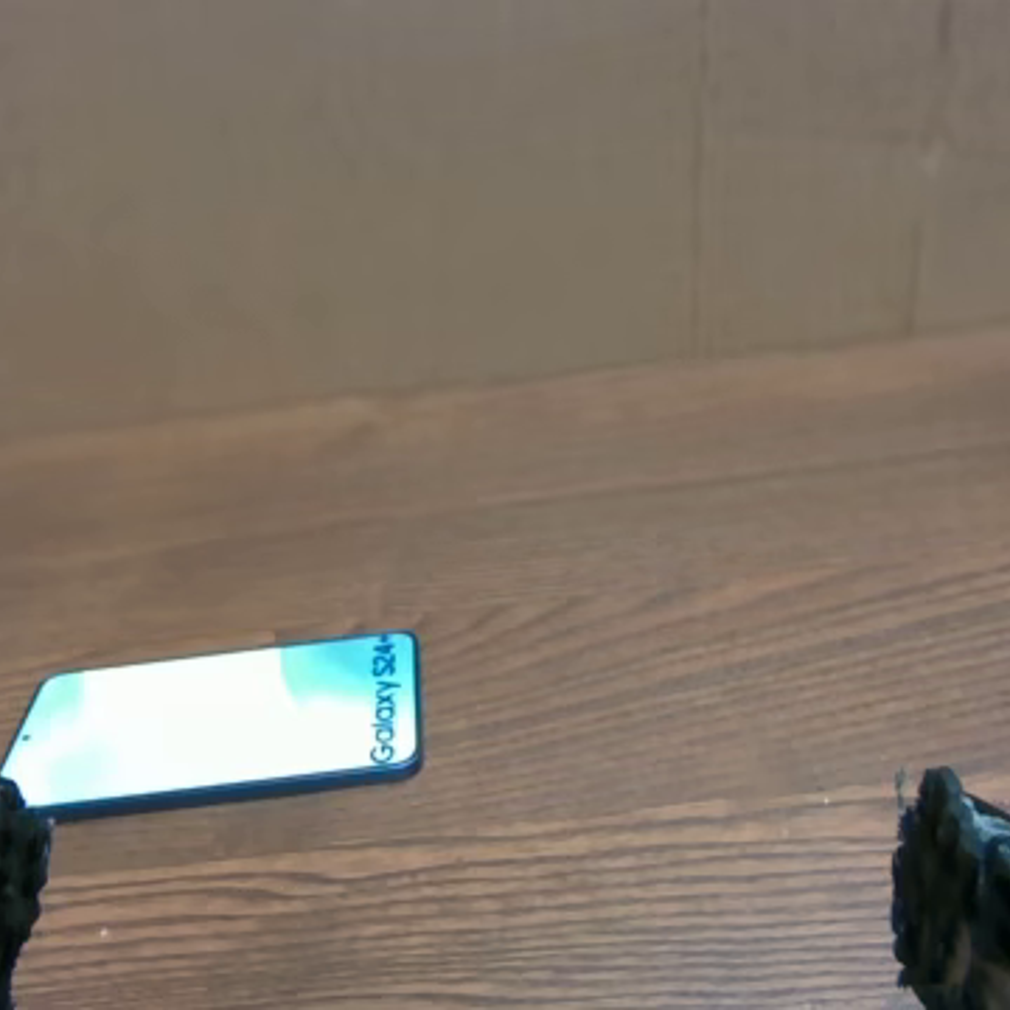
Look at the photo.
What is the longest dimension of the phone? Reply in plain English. Looks like 156 mm.
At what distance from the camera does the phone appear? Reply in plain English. The camera is 345 mm from the phone.
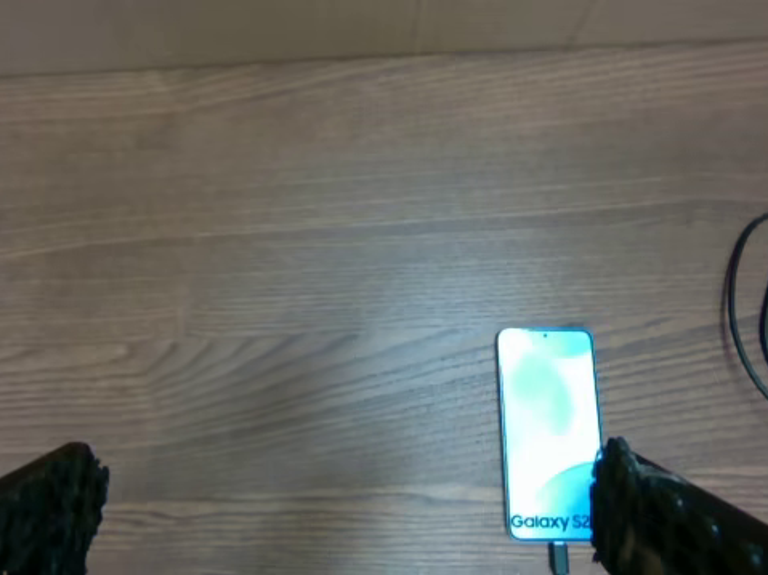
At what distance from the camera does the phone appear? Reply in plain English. The camera is 411 mm from the phone.
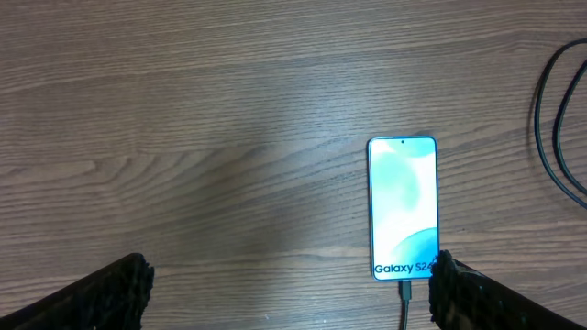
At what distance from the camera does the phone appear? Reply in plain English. The camera is 325 mm from the phone.
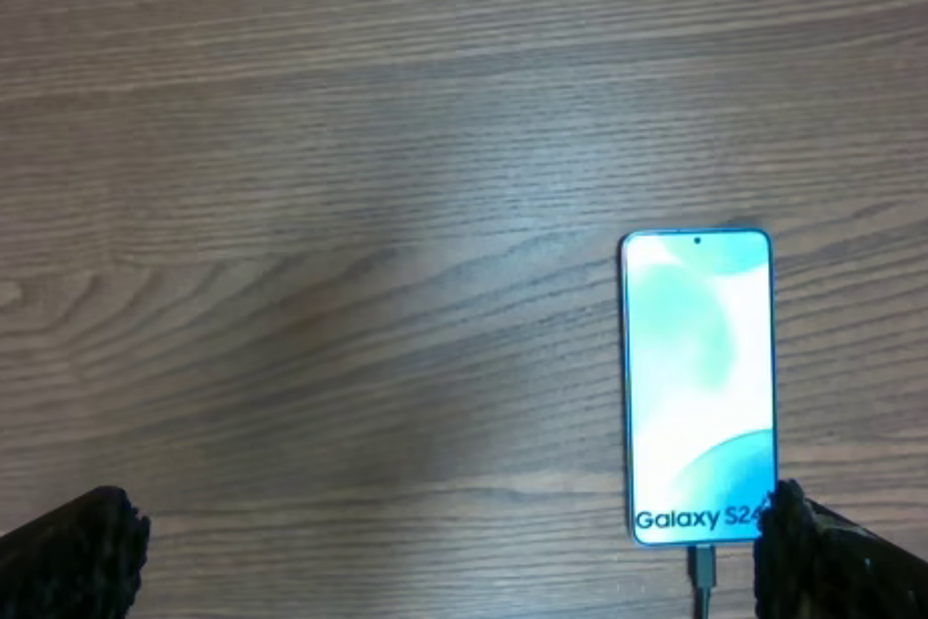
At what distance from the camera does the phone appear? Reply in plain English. The camera is 325 mm from the phone.
